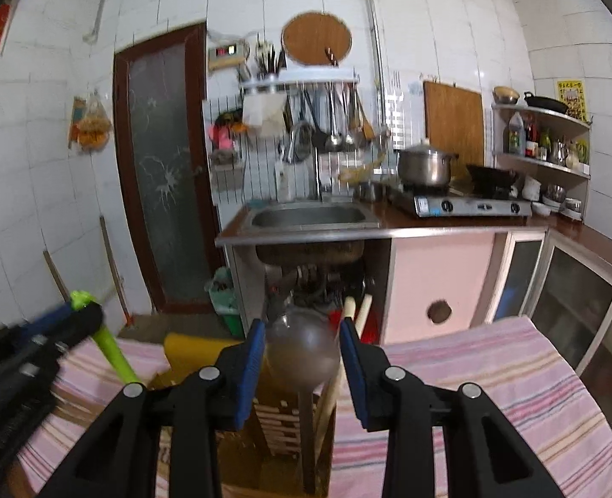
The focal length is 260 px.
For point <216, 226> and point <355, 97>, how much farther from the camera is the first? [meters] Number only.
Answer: 0.29
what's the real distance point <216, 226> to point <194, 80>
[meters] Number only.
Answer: 0.86
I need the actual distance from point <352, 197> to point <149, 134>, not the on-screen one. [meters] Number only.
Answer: 1.23
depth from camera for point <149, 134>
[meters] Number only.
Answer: 1.22
